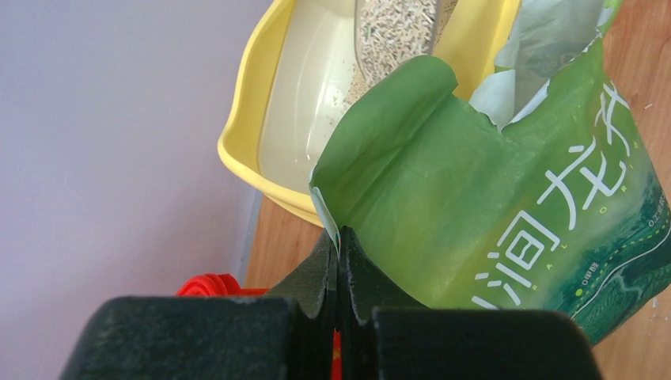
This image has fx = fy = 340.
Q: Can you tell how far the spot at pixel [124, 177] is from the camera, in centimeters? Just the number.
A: 42.9
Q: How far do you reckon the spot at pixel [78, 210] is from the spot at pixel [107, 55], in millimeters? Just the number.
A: 182
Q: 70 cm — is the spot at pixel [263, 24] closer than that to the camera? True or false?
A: True
